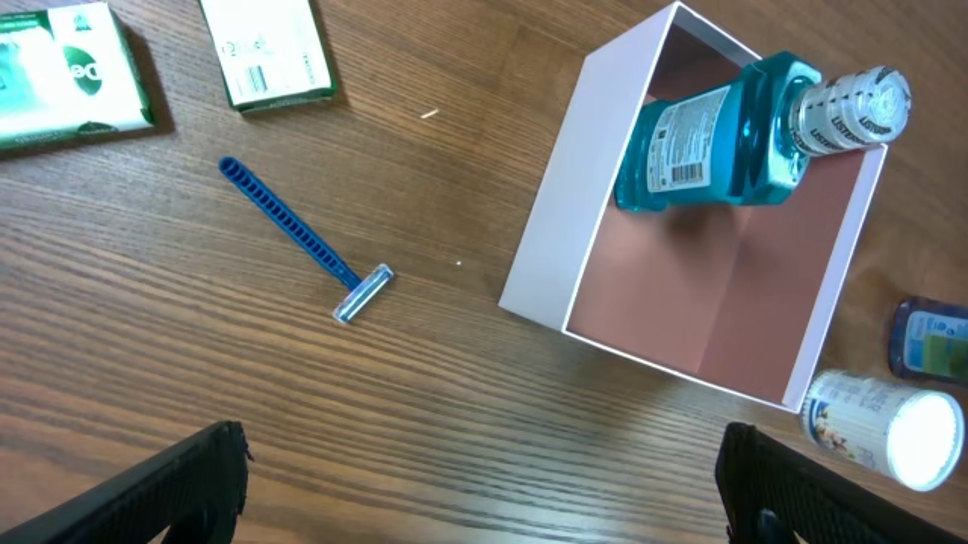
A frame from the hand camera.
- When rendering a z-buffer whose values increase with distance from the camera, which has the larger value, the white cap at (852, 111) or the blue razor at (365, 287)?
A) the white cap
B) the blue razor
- B) the blue razor
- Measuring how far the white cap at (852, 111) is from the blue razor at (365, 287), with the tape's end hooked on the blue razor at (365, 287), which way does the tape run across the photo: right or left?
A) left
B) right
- B) right
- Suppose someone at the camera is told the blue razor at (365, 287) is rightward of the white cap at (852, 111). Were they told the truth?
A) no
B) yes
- A) no
